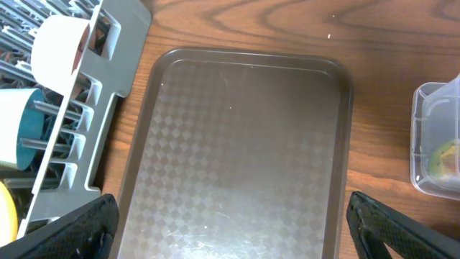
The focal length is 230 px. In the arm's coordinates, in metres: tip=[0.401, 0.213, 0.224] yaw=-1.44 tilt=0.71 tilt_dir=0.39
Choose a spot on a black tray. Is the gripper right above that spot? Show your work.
Black tray: at (233, 195)
Spot straight below the gripper: (264, 196)
Gap right in the image ≈ -0.042 m
Gap up in the image ≈ 0.002 m
Image right, in the arm's axes = (cos(yaw), sin(yaw)) = (cos(-1.44), sin(-1.44)) = (0.130, -0.991)
Image up, in the arm's axes = (-sin(yaw), cos(yaw)) = (0.991, 0.130)
Move = gap right × image right + gap up × image up = -0.042 × (0.130, -0.991) + 0.002 × (0.991, 0.130) = (-0.003, 0.042) m
New position = tip + move = (0.401, 0.213) + (-0.003, 0.042) = (0.398, 0.255) m
Length of the move = √((-0.003)² + 0.042²) = 0.042 m
Lined up (within 0.02 m)? 0.042 ≥ 0.02, so no
